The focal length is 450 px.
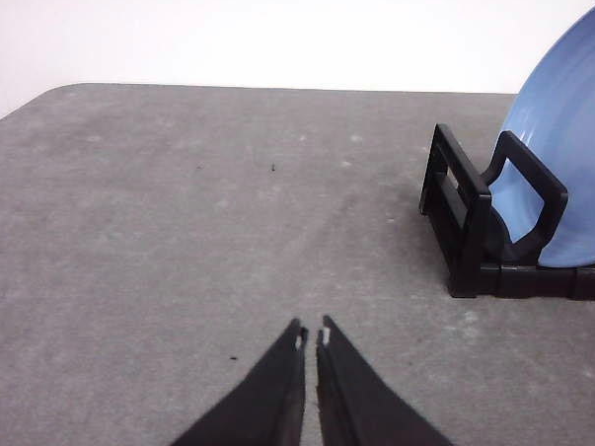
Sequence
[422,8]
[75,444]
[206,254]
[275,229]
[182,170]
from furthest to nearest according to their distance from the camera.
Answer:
[422,8] → [182,170] → [275,229] → [206,254] → [75,444]

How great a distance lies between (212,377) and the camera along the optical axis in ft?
0.817

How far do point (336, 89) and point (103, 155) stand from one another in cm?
37.6

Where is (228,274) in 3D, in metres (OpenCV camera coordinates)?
(-0.050, 0.037, 0.324)

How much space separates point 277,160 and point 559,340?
1.040 ft

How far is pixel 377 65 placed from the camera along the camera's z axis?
689mm

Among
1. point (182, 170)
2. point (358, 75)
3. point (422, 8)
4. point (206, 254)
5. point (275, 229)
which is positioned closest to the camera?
point (206, 254)

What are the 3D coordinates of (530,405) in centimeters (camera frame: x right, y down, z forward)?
(12.3, 9.6, 23.4)

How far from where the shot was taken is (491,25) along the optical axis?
2.139 ft

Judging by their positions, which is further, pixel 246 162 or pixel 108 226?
pixel 246 162

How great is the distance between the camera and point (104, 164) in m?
0.477

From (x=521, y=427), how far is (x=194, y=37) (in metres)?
0.651

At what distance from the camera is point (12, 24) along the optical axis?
2.229ft

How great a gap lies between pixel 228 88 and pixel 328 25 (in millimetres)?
181

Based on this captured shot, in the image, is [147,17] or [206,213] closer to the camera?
[206,213]

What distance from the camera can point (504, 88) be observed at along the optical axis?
0.700 meters

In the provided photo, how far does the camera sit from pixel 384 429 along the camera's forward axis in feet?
0.242

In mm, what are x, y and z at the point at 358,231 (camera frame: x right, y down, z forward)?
(51, 7, 372)

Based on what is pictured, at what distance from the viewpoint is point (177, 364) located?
257 millimetres

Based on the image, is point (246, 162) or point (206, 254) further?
point (246, 162)

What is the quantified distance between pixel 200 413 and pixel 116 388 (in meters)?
0.050

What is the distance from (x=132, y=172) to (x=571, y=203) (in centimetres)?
39.3

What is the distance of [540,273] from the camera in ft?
0.964
